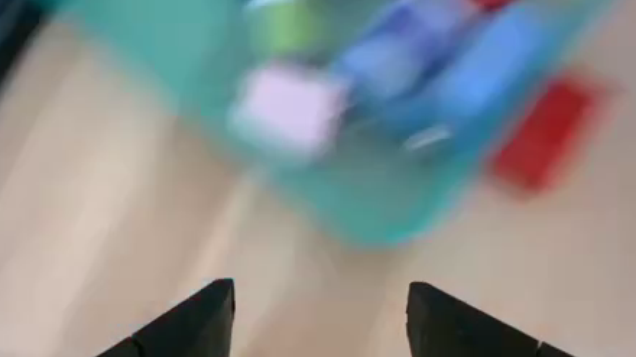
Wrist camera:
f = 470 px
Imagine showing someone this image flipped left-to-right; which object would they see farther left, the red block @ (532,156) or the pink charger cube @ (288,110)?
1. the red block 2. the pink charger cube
1. the red block

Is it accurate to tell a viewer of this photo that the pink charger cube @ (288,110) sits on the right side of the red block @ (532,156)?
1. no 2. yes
1. no

